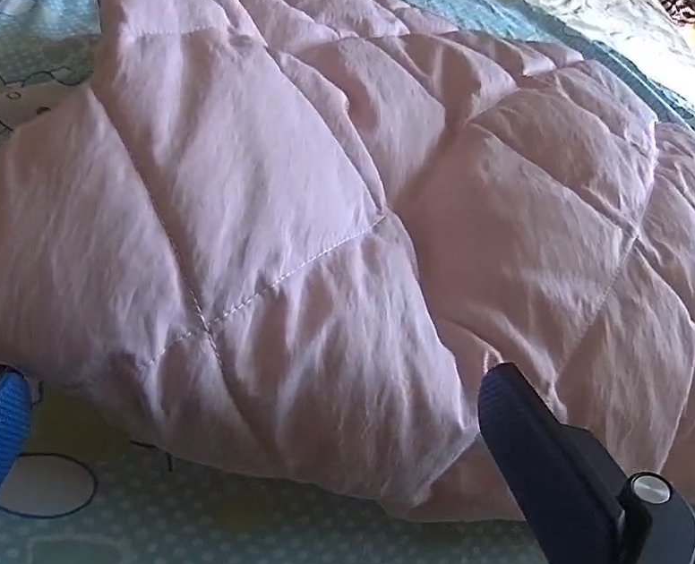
**Question:** What depth does the camera see the spot at 170,207 at? Use a full sentence.
**Answer:** The z-distance from the camera to the spot at 170,207 is 10.9 centimetres.

**Question:** how far away is the spot at 439,379 from the camera in this shot
Use a full sentence.
**Answer:** The spot at 439,379 has a depth from the camera of 13.2 centimetres.

**Question:** Next: the spot at 225,400 or the spot at 528,91, which is closer to the camera? Use a full sentence.
**Answer:** Of the spot at 225,400 and the spot at 528,91, the lower depth value goes to the spot at 225,400.

